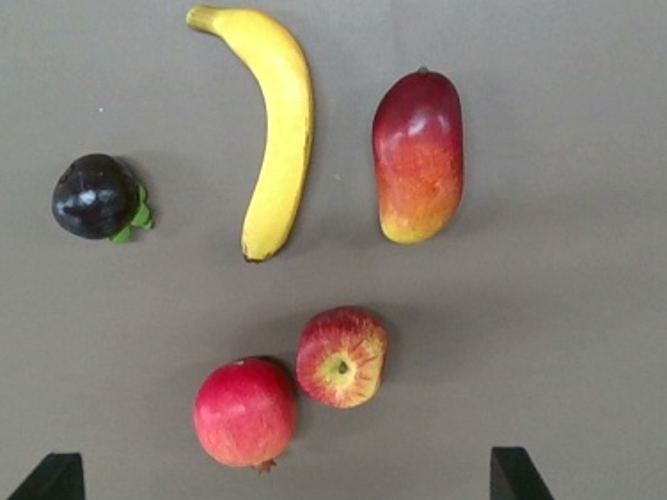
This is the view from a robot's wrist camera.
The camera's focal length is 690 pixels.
Which way, left or right in the image, would the apple be shoved if the pomegranate were pushed straight into it?
Answer:
right
Which way would a fan aimed from the mango at the pomegranate push the air, right or left as seen by the camera?
Answer:
left
Were the photo printed and hung upside down on a wall, which of the mango or the pomegranate would be seen nearer the ceiling?
Answer:
the pomegranate
